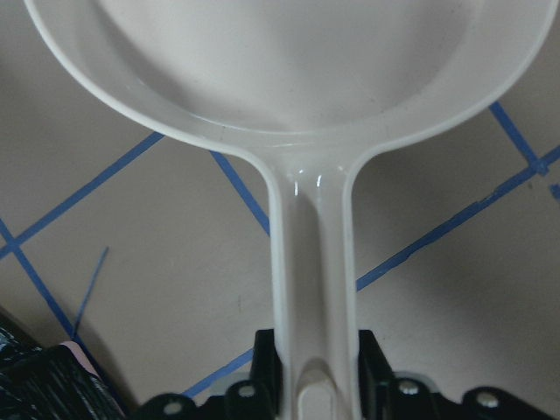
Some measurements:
i need the depth for pixel (352,70)
[a] 38.1 cm
[b] 21.0 cm
Answer:
b
Depth to pixel (368,236), please.
[a] 18.0 cm
[b] 3.7 cm
[c] 8.2 cm
[d] 39.7 cm
Answer:
d
Give me the depth of pixel (172,272).
[a] 26.1 cm
[b] 16.2 cm
[c] 10.1 cm
[d] 42.0 cm
Answer:
d
If I'm looking through this camera, how far away is pixel (315,168)?
[a] 15.7 cm
[b] 33.1 cm
[c] 69.6 cm
[d] 7.5 cm
Answer:
a
How far away does pixel (64,100) sit from the point where this was shot?
[a] 12.4 cm
[b] 22.8 cm
[c] 41.9 cm
[d] 6.7 cm
Answer:
c
